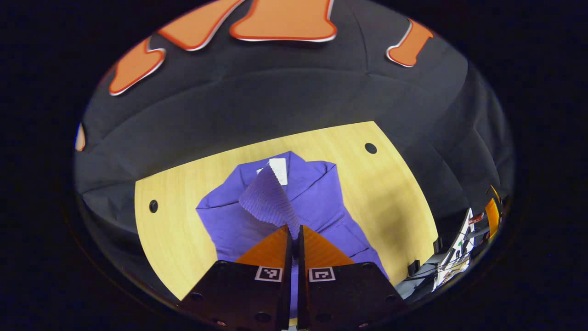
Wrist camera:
Taking the spot at pixel [228, 82] as the reference, how far behind it is the purple garment located at [316, 202] in depth?
Roughly 19.6 cm.
How much extra depth does the spot at pixel [359, 205] have over the spot at pixel [206, 137]?
Roughly 6.1 cm.
whether the spot at pixel [315, 144] is farther from the viewer than the spot at pixel [284, 174]
True or false?
True.
i need the depth for the wooden table located at [386, 193]
Roughly 44.1 cm.
What distance is there between the spot at pixel [228, 82] and the purple garment located at [316, 202]?
Roughly 40.1 cm.
